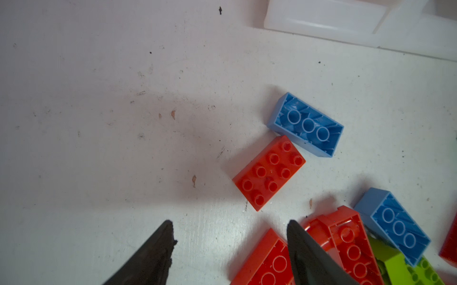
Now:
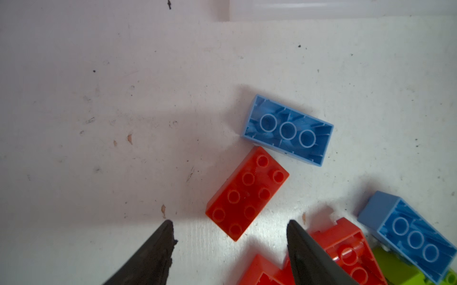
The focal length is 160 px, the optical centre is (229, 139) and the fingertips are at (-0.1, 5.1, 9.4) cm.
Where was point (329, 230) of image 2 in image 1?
[331, 214]
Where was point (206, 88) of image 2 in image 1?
[242, 82]
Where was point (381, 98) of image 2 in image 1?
[378, 114]
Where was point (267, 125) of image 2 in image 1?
[293, 118]
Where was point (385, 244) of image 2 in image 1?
[375, 230]
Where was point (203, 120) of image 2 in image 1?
[237, 108]
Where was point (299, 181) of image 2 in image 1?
[310, 171]
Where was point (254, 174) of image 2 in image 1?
[279, 156]
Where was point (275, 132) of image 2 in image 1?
[299, 124]
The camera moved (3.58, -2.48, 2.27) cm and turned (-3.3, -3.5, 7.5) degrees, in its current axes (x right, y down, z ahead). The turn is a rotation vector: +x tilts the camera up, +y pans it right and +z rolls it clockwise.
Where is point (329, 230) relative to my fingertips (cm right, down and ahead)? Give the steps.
In image 1: (331, 214)
Lens distortion: small
Corrected for the turn = (331, 214) rotated by (3.3, 3.5, -7.5) degrees = (351, 191)
Disparity in y = 191 - 230 = -39 px
Pixels from centre = 191 - 139 = 52 px
Depth = (focal length * move down - pixels from centre * move ahead) / disparity = (160 * (-2.48) - 52 * 2.27) / (-39) = (-396.8 - 118.04) / (-39) = -514.84 / (-39) = 13.2 cm
Right of the camera ≈ 8.2 cm
Down from the camera ≈ 7.0 cm
From the fingertips = (right, down, depth) - fingertips = (8.2, 7.0, 13.2) - (-0.1, 5.1, 9.4) = (8.3, 1.9, 3.8) cm
Between the fingers? no
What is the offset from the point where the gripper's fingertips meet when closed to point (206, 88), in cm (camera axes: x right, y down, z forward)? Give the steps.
In image 1: (242, 82)
Lens distortion: small
Corrected for the turn = (242, 82) rotated by (3.3, 3.5, -7.5) degrees = (244, 69)
Disparity in x = 244 - 206 = 38 px
Pixels from centre = 244 - 229 = 15 px
Depth = (focal length * move right - pixels from centre * move ahead) / disparity = (160 * 3.58 - 15 * 2.27) / 38 = (572.8 - 34.05) / 38 = 538.75 / 38 = 14.2 cm
Right of the camera ≈ -2.1 cm
Down from the camera ≈ -4.3 cm
From the fingertips = (right, down, depth) - fingertips = (-2.1, -4.3, 14.2) - (-0.1, 5.1, 9.4) = (-2.0, -9.4, 4.8) cm
Between the fingers? no
